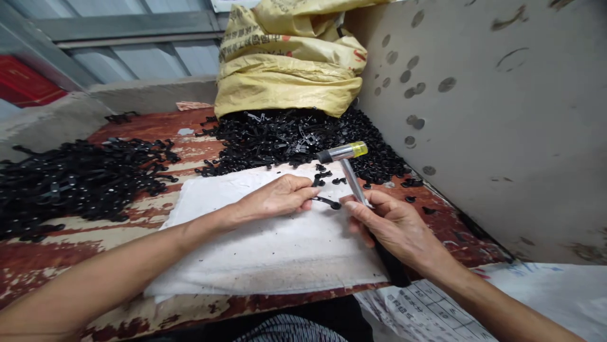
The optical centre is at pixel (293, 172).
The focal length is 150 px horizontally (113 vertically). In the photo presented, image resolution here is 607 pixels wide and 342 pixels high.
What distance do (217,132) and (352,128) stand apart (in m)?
0.413

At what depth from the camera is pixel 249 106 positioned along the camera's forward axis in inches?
15.09

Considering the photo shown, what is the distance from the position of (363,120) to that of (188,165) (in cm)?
51.4

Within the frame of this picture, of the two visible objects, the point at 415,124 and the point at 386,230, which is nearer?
the point at 386,230

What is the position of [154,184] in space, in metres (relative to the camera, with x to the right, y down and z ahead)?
(-0.302, 0.034, 0.321)

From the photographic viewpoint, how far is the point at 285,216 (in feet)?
0.838

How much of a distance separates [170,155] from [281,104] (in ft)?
1.137

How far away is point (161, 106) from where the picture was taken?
609 mm

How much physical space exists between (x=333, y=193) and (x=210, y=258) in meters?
0.237

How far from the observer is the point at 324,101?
0.362 m

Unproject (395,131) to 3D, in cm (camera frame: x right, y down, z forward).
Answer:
(24.7, -13.1, 35.6)

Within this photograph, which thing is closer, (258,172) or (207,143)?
(258,172)

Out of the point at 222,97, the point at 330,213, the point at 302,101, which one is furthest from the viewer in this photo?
the point at 222,97

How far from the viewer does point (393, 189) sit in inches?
12.00

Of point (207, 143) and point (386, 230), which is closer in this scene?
point (386, 230)

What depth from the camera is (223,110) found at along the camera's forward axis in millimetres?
422

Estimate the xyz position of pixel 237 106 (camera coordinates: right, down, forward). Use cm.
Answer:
(-15.2, -23.7, 40.4)

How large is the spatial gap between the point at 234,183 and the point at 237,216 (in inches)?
6.81

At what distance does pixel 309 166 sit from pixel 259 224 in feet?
0.605

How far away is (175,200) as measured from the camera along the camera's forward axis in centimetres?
31.8

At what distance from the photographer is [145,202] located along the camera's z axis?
31.4 centimetres

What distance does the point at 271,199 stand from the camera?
16.6 centimetres

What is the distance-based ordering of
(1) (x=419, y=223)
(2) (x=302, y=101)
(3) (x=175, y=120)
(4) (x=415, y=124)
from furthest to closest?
1. (3) (x=175, y=120)
2. (2) (x=302, y=101)
3. (4) (x=415, y=124)
4. (1) (x=419, y=223)
